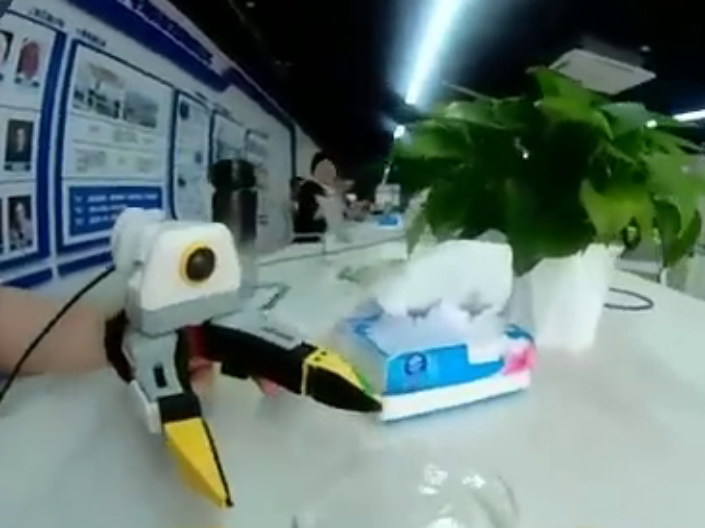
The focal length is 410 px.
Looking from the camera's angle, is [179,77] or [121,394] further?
[179,77]

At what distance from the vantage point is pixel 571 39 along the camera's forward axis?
9.566ft

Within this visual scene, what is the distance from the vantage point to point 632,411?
259mm

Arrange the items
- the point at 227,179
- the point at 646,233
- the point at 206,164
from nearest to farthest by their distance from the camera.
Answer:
the point at 646,233 < the point at 227,179 < the point at 206,164

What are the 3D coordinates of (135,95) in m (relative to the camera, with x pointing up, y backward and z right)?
(1.121, -2.163, -1.385)

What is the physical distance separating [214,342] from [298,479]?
10.7cm

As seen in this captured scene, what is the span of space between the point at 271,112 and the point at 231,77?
1.580 m

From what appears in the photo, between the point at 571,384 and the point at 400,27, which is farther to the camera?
the point at 400,27

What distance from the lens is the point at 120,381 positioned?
0.352m

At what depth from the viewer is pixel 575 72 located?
335.3 centimetres

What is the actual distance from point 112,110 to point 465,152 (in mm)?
2337

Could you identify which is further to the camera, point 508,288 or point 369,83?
point 369,83

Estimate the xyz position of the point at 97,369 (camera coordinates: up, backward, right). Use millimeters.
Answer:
(-99, -378, -288)

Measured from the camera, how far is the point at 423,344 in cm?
27.4

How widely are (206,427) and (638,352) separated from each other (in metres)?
0.472

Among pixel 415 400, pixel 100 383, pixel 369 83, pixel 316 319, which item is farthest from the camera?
pixel 369 83

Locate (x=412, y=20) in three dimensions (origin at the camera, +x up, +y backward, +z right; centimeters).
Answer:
(231.6, -329.6, 44.9)

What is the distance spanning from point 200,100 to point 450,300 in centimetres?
349.4

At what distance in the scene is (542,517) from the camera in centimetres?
16.2

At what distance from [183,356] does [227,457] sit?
0.230 ft

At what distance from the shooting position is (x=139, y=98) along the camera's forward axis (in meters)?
2.211

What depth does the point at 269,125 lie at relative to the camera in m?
5.288

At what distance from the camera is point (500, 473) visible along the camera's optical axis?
20.4 centimetres
